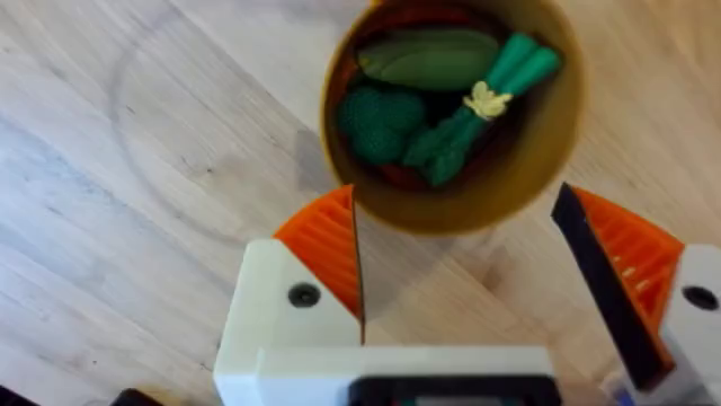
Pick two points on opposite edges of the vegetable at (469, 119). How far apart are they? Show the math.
Physical span: about 10.2 cm
Edge pixels: (421, 170), (540, 46)
Span in the image = sqrt((540 - 421)^2 + (170 - 46)^2) = 172 px
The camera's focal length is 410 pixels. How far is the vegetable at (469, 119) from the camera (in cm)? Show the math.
Distance from the camera = focal length * physical span / span in the image = 410 * 10.2 / 172 = 24.3 cm
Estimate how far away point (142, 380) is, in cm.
35.3
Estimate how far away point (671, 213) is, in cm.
34.4
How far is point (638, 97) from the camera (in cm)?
31.6
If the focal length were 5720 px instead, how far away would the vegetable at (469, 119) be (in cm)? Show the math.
Distance from the camera = focal length * physical span / span in the image = 5720 * 10.2 / 172 = 339.2 cm
